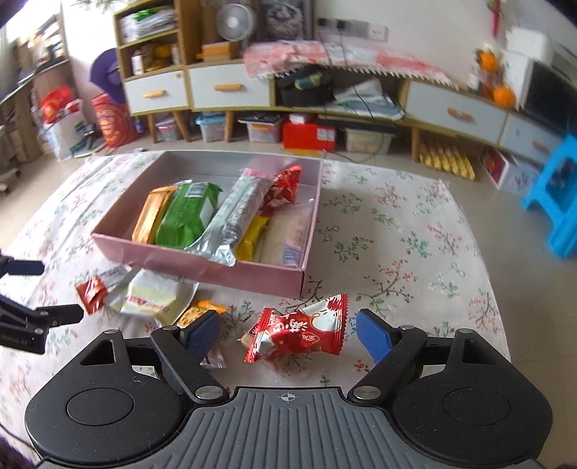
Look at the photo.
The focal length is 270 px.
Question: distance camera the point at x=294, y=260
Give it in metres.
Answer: Close to 0.258 m.

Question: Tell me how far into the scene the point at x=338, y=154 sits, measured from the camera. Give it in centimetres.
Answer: Depth: 109.7 cm.

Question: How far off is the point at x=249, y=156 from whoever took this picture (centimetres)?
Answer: It's 37.0 cm away.

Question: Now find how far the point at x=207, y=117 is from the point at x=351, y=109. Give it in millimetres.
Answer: Somewhere around 666 mm.

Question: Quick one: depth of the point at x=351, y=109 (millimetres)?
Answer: Around 935 mm.

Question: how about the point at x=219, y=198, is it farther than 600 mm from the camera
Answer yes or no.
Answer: no

